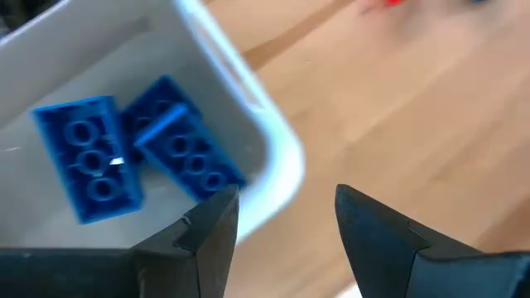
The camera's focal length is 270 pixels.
Moving the small blue studded brick @ (162,95) away from the photo's centre by pulling: which side is the puller on, right or left?
A) left B) right
A) left
Suppose the small blue studded brick @ (162,95) stays put and the blue block @ (78,124) gets nudged away from it. Seen from the camera, does the blue block @ (78,124) slide left or right?
A) left B) right
A) left
Which side of the image is free of the white bin @ (96,48), right or left?
A) right B) left
A) right
